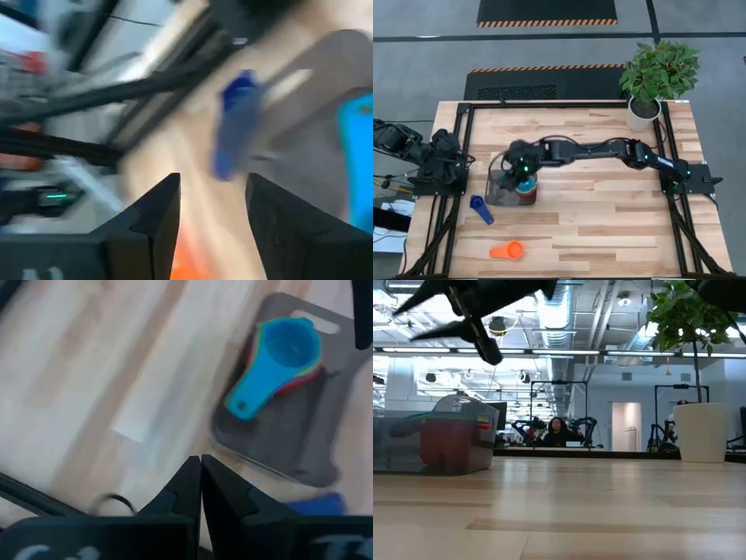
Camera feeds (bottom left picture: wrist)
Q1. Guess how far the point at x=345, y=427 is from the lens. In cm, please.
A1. 34.4 cm

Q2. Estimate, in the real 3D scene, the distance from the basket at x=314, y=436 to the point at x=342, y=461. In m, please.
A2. 0.046 m

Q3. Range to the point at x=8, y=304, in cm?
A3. 36.6 cm

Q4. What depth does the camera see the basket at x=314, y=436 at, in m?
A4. 0.339 m

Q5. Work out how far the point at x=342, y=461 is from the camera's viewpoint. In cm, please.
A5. 33.2 cm

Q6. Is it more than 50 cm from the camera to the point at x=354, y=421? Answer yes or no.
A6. no

